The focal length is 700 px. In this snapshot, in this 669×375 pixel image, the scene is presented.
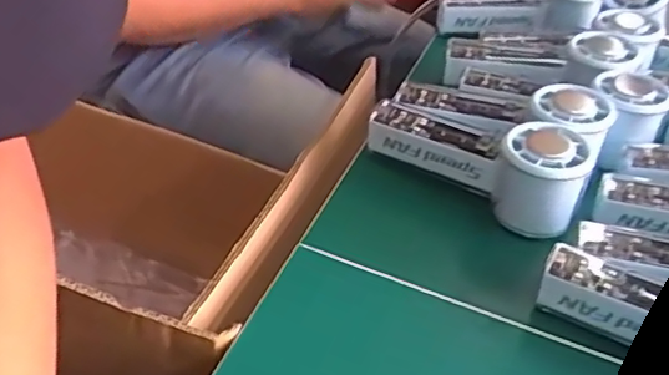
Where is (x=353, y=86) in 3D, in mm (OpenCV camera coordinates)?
(16, -85, 596)

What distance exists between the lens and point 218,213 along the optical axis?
81.1cm

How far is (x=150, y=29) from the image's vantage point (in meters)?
0.831

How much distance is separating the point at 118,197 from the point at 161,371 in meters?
0.467

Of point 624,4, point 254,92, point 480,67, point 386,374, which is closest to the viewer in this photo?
point 386,374

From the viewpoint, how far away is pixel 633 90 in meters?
0.517

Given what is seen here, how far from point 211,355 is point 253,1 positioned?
568 millimetres

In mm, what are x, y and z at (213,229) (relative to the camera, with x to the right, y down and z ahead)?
(-141, 50, 824)

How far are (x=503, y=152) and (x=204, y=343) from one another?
22.1 cm

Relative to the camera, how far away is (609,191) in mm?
463

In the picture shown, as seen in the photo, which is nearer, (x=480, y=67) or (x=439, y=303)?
(x=439, y=303)

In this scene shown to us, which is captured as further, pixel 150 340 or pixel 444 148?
pixel 444 148

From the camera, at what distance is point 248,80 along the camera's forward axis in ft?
2.625

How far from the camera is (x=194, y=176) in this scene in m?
0.794

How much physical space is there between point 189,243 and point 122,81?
0.685 ft

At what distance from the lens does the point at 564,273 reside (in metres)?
0.400

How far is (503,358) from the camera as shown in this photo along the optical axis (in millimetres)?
402

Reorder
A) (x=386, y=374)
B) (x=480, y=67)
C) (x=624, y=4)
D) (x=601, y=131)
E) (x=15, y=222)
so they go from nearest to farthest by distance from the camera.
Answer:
(x=15, y=222), (x=386, y=374), (x=601, y=131), (x=480, y=67), (x=624, y=4)

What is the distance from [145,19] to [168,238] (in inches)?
10.42

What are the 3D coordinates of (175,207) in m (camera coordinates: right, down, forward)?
(-0.186, 0.023, 0.822)

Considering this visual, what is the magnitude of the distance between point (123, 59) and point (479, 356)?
0.596 m

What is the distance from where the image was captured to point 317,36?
3.287 ft

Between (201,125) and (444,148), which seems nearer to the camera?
(444,148)
